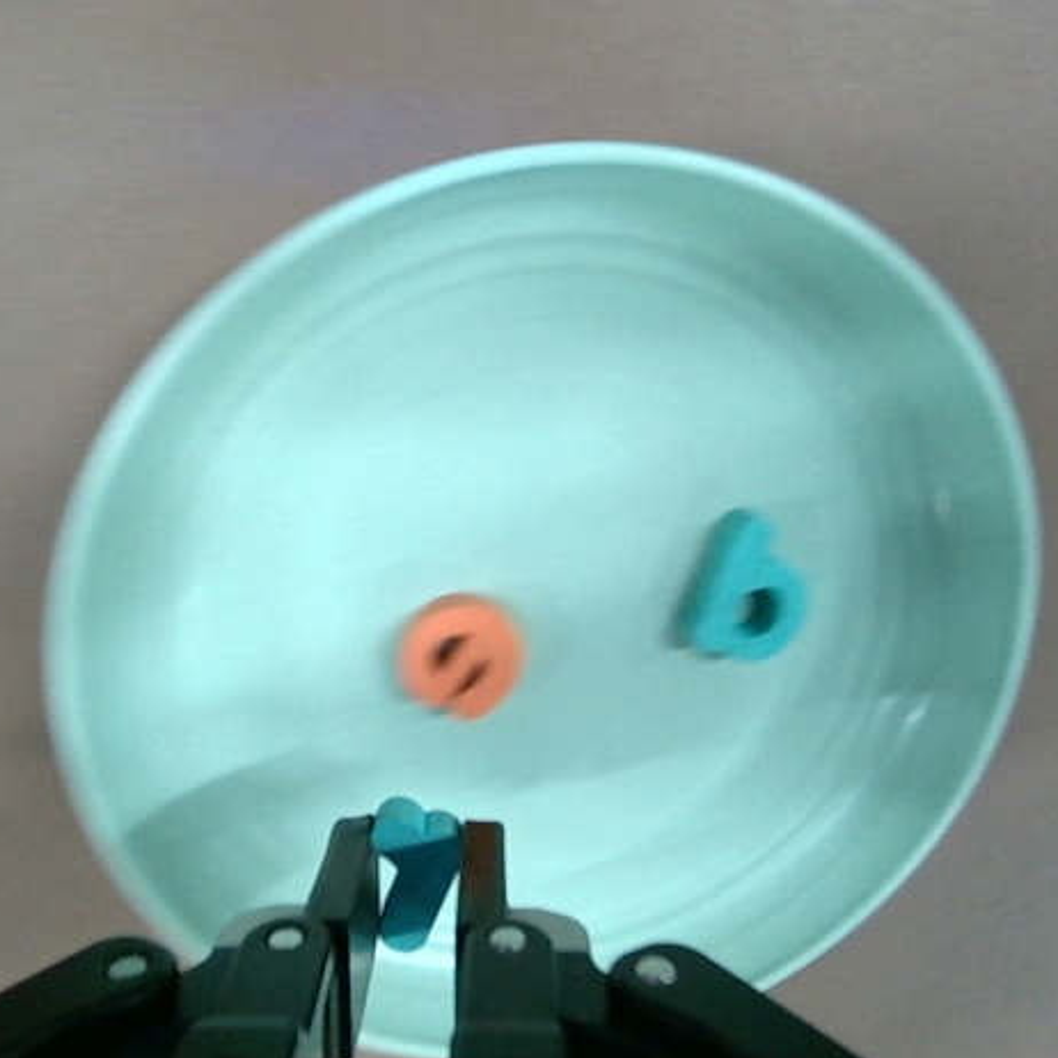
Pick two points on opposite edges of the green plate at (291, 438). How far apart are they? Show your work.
True size ≈ 19.3 cm
Edges: (60, 533), (1036, 584)
Size in the image = √((1036 - 60)² + (584 - 533)²) = 977 px
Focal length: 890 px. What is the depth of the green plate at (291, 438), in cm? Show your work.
Depth = focal length · true size / size in the image = 890 · 19.3 / 977 = 17.6 cm
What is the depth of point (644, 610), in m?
0.200
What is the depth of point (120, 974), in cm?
10.8
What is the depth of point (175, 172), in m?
0.161
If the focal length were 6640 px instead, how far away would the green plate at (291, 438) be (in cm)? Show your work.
Depth = focal length · true size / size in the image = 6640 · 19.3 / 977 = 131.2 cm
